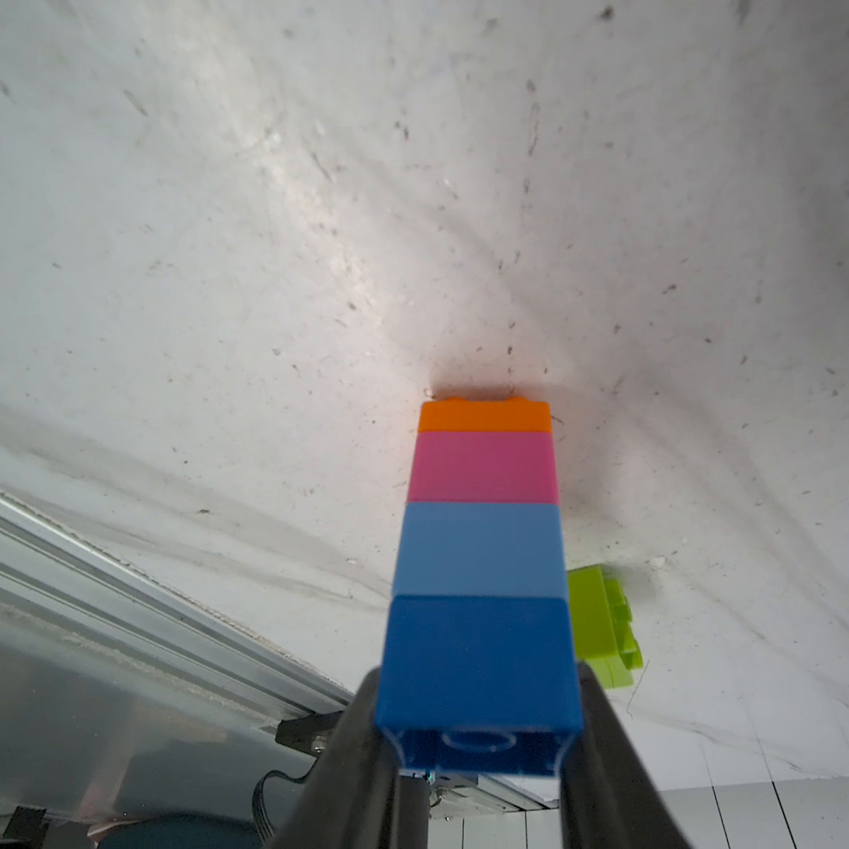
I'm about to grab the dark blue lego brick located at (477, 700). How wide is it, in centimetres? A rough figure will do. Just the number. 3
Estimate the distance between the camera and the dark blue lego brick located at (477, 700). I need it in centimetres. A rough figure will do. Just the number. 7
